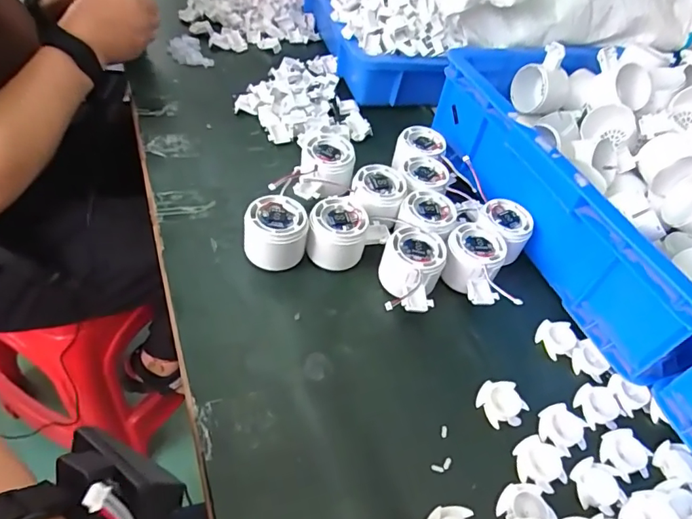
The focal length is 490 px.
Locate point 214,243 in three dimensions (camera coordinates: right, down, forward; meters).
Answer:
(-0.129, -0.016, 0.488)

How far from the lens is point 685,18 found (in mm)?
659

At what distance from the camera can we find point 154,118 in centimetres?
60.6

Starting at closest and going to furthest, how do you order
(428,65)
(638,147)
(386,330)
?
(386,330)
(638,147)
(428,65)

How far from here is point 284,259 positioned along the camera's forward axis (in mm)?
469

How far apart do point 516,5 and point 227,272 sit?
500 mm

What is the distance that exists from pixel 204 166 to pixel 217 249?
0.430 ft

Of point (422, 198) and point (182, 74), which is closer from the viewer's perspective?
point (422, 198)

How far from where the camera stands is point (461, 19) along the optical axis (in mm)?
625

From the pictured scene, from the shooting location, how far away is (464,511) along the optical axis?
1.135 feet

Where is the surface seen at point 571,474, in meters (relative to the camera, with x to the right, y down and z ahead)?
(0.181, 0.173, 0.383)

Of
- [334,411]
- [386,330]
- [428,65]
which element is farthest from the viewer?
[428,65]

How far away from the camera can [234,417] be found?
0.38 metres

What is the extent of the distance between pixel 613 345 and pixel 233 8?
0.73m

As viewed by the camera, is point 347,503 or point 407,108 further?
point 407,108

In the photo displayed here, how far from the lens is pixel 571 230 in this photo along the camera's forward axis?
0.47 meters

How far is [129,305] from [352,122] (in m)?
0.41

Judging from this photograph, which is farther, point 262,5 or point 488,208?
point 262,5

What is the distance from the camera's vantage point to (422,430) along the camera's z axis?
39.5 centimetres

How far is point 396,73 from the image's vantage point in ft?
2.15

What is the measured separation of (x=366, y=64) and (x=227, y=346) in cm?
41.2

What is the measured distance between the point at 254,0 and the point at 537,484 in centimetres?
80.1

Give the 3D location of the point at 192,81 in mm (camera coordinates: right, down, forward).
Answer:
(-208, -241, 678)
